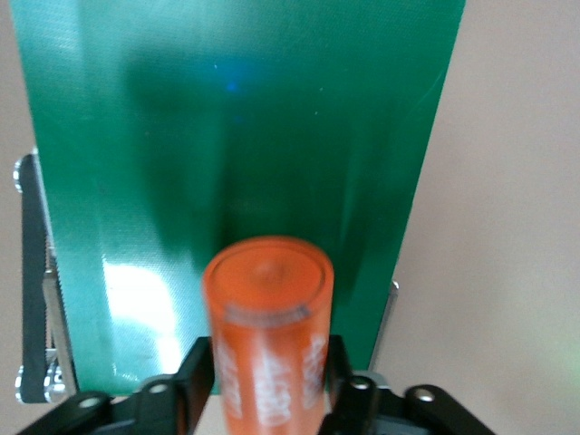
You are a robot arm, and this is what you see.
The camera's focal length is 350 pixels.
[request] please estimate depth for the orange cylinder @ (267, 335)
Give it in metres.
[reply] 0.115 metres
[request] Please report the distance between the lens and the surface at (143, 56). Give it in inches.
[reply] 4.7 inches
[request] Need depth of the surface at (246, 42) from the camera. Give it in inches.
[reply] 4.8 inches
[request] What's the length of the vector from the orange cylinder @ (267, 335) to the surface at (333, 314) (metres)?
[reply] 0.066 metres
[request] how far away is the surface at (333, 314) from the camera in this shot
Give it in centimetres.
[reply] 17.4 centimetres
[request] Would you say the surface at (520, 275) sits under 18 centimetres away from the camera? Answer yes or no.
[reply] no
